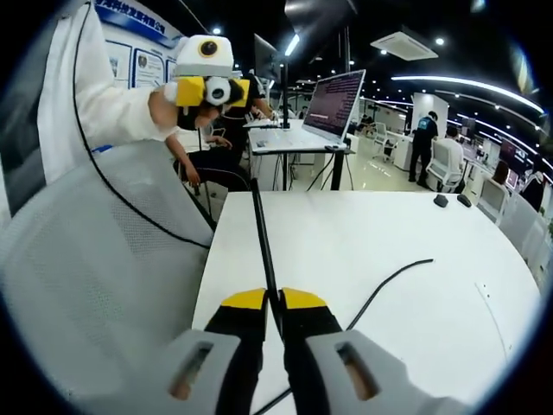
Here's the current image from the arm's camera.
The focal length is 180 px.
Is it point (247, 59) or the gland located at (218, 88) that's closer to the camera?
Pretty sure it's the gland located at (218, 88).
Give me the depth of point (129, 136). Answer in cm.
19.9cm or so.
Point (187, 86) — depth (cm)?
It's 10.1cm away.
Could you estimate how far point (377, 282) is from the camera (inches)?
It's about 10.1in away.
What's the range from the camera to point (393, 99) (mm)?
It's about 3944mm away.
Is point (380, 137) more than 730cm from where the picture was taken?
no
